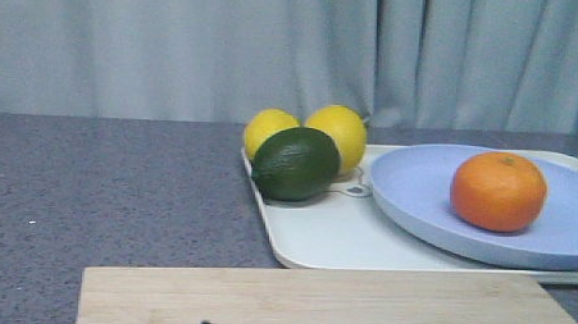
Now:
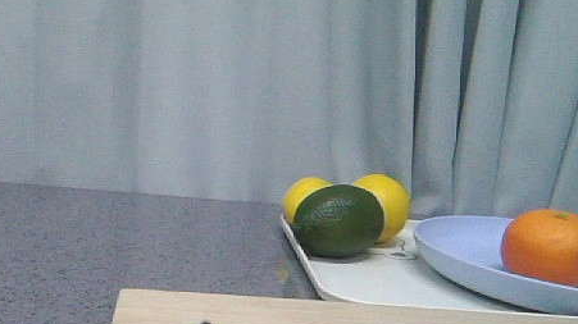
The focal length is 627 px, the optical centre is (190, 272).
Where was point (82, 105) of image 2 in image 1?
[35, 27]
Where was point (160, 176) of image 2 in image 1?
[122, 98]
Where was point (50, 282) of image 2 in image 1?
[17, 251]
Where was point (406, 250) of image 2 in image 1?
[364, 183]
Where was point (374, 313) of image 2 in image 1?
[324, 280]
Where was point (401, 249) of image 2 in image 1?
[359, 182]
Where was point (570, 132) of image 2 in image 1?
[535, 42]
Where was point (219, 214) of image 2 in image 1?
[183, 142]
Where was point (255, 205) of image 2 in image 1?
[218, 127]
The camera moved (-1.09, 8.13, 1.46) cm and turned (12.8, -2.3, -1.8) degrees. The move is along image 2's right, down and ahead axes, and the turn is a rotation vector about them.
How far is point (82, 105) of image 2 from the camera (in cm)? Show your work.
Match in image 1: (35, 27)
Lens distortion: small
With the camera's turn undone = (35, 27) rotated by (-12.8, 2.3, 1.8) degrees = (75, 175)
Shift in y = 175 - 105 = 70 px
Pixels from centre = 175 - 272 = -97 px
Depth = (focal length · move down - pixels from centre · move ahead) / shift = (627 · 8.13 - (-97) · 1.46) / 70 = (5097.51 - (-141.62)) / 70 = 5239.13 / 70 = 74.8 cm
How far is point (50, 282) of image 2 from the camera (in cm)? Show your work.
Match in image 1: (17, 251)
Lens distortion: small
With the camera's turn undone = (17, 251) rotated by (-12.8, 2.3, 1.8) degrees = (40, 387)
Shift in y = 387 - 282 = 105 px
Pixels from centre = 387 - 272 = 115 px
Depth = (focal length · move down - pixels from centre · move ahead) / shift = (627 · 8.13 - 115 · 1.46) / 105 = (5097.51 - 167.9) / 105 = 4929.61 / 105 = 46.9 cm
